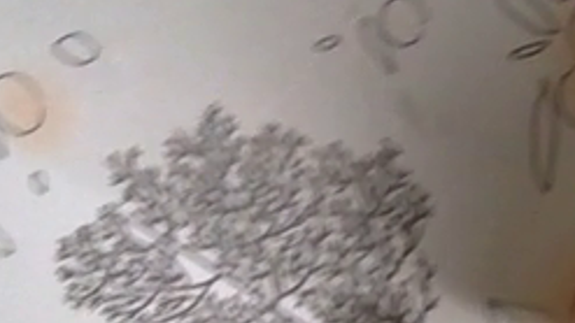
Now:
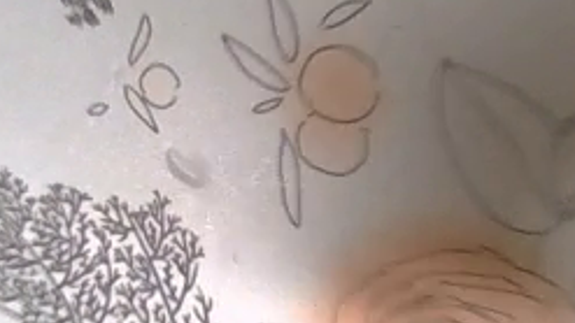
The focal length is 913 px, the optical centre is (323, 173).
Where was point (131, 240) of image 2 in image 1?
[350, 192]
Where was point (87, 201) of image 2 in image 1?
[304, 145]
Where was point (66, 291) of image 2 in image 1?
[269, 243]
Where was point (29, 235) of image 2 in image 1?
[234, 179]
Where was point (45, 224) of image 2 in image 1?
[254, 167]
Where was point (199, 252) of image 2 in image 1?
[426, 211]
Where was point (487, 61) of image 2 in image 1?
out of view
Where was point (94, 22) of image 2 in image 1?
out of view
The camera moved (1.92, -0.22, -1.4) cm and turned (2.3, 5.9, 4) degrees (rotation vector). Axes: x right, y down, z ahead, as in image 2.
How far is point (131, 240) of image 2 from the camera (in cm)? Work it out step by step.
Match in image 1: (350, 192)
Lens distortion: small
Without the rotation = (350, 192) rotated by (-2.3, -5.9, -4) degrees = (258, 230)
Shift in x = 258 - 131 = 127 px
Pixels from centre = 258 - 323 = -65 px
Depth = (focal length * move right - pixels from centre * move ahead) / shift = (913 * 1.92 - (-65) * (-1.4)) / 127 = (1752.96 - 91) / 127 = 1661.96 / 127 = 13.1 cm
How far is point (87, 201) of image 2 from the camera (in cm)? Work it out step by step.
Match in image 1: (304, 145)
Lens distortion: small
Without the rotation = (304, 145) rotated by (-2.3, -5.9, -4) degrees = (209, 186)
Shift in x = 209 - 87 = 122 px
Pixels from centre = 209 - 323 = -114 px
Depth = (focal length * move right - pixels from centre * move ahead) / shift = (913 * 1.92 - (-114) * (-1.4)) / 122 = (1752.96 - 159.6) / 122 = 1593.36 / 122 = 13.1 cm
